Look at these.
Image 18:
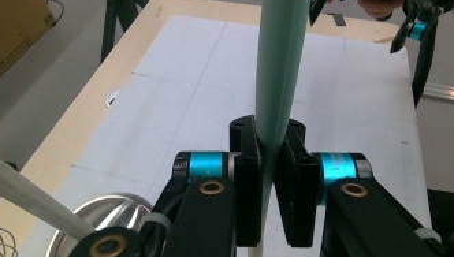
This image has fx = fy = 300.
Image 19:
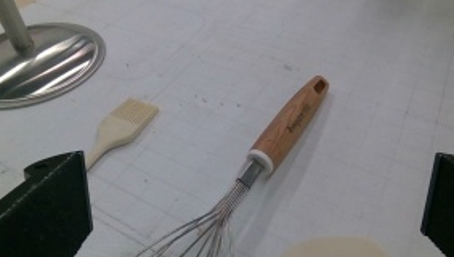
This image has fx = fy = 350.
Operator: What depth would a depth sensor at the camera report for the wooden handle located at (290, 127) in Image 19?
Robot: 9.8 inches.
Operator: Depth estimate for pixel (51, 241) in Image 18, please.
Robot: 14.9 inches.
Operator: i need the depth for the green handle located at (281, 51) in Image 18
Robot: 2.9 inches.
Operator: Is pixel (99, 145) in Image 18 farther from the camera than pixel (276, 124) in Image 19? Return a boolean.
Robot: True
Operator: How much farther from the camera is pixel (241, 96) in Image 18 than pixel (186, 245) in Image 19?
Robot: 12.1 inches.
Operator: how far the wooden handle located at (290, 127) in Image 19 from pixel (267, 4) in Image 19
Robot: 9.6 inches.
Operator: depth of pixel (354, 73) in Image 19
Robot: 13.2 inches.
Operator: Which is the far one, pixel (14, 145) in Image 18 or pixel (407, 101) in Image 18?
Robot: Pixel (14, 145) in Image 18.
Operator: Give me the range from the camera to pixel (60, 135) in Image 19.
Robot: 10.8 inches.
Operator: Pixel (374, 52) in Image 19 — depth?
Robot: 14.2 inches.
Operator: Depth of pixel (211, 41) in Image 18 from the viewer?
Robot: 23.8 inches.
